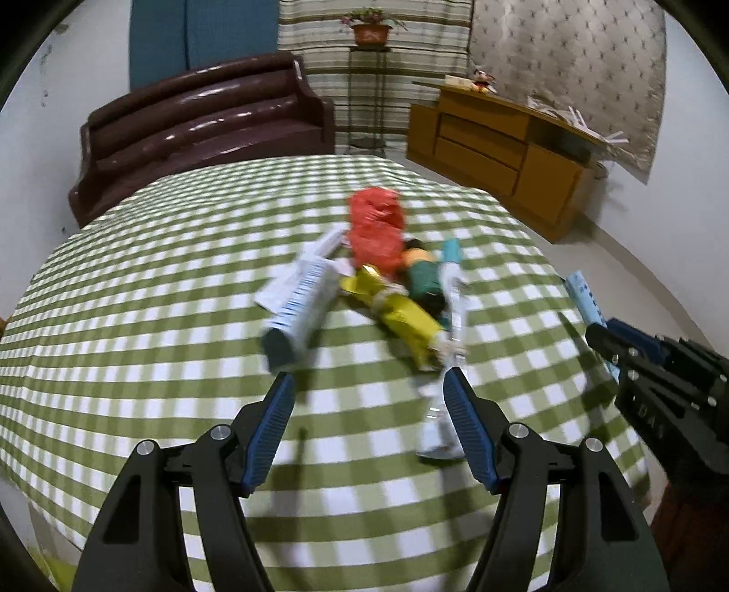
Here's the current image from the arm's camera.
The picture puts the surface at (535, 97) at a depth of 1.23 metres.
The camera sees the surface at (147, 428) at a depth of 0.12 metres.
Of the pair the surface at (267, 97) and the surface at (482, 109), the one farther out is the surface at (267, 97).
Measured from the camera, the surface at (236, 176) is 0.40 metres away.
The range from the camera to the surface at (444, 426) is 0.13 metres.
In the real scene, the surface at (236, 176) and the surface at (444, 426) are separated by 0.47 metres, point to point.
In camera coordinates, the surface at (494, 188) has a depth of 1.48 metres.
